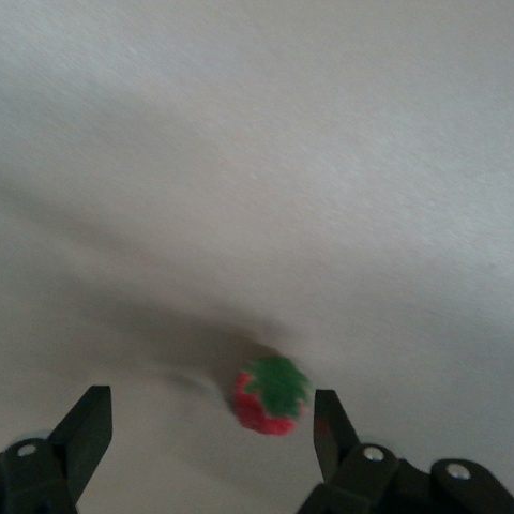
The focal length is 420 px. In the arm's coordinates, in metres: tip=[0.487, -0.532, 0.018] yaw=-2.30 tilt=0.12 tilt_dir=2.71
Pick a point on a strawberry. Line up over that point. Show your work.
Strawberry: pixel (272, 390)
Where the gripper would land: (214, 389)
Gap right in the picture ≈ 0.025 m
Gap up in the picture ≈ 0.010 m
Picture right, in the arm's axes = (cos(yaw), sin(yaw)) = (cos(-2.30), sin(-2.30)) = (-0.666, -0.746)
Picture up, in the arm's axes = (-sin(yaw), cos(yaw)) = (0.746, -0.666)
Move = gap right × picture right + gap up × picture up = 0.025 × (-0.666, -0.746) + 0.010 × (0.746, -0.666) = (-0.009, -0.025) m
New position = tip + move = (0.487, -0.532) + (-0.009, -0.025) = (0.478, -0.557) m
Distance to move = √((-0.009)² + (-0.025)²) = 0.027 m
Lined up before moving (within 0.02 m)? 0.027 ≥ 0.02, so no
